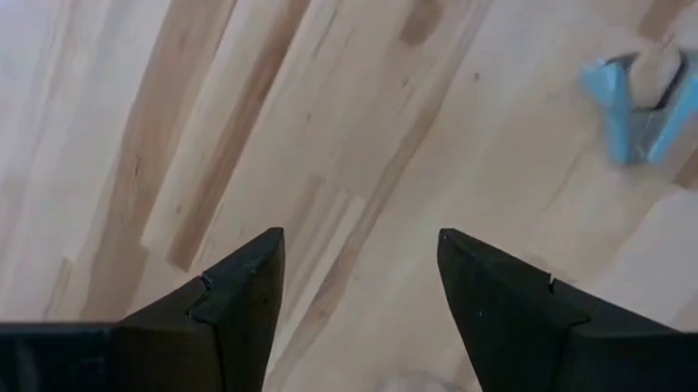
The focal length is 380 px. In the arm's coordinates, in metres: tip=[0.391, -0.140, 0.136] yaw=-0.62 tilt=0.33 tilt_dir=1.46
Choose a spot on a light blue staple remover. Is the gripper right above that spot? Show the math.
Light blue staple remover: at (642, 128)
Where the gripper would land: (377, 203)
Error right in the picture ≈ 0.130 m
Error up in the picture ≈ 0.043 m
Picture right, in the arm's axes = (cos(yaw), sin(yaw)) = (cos(-0.62), sin(-0.62)) = (0.814, -0.581)
Picture up, in the arm's axes = (-sin(yaw), cos(yaw)) = (0.581, 0.814)
Move = error right × picture right + error up × picture up = 0.130 × (0.814, -0.581) + 0.043 × (0.581, 0.814) = (0.131, -0.041) m
Goal = tip + move = (0.391, -0.140) + (0.131, -0.041) = (0.522, -0.181) m
Length of the move = √(0.131² + (-0.041)²) = 0.137 m
Lined up (within 0.02 m)? 0.137 ≥ 0.02, so no
